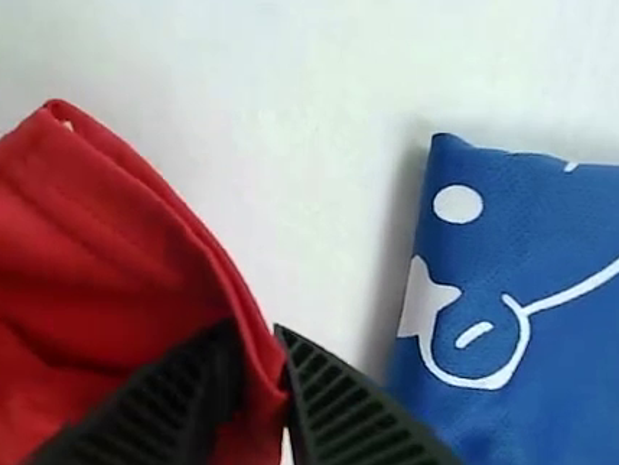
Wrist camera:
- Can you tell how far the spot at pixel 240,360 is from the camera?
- In camera coordinates, the spot at pixel 240,360 has a depth of 12.8 cm.
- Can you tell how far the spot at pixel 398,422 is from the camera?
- In camera coordinates, the spot at pixel 398,422 has a depth of 10.2 cm.
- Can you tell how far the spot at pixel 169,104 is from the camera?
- In camera coordinates, the spot at pixel 169,104 has a depth of 17.6 cm.
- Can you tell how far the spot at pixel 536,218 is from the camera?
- In camera coordinates, the spot at pixel 536,218 has a depth of 16.2 cm.
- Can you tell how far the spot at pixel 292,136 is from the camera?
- In camera coordinates, the spot at pixel 292,136 has a depth of 17.8 cm.
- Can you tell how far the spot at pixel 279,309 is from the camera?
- In camera coordinates, the spot at pixel 279,309 has a depth of 18.3 cm.
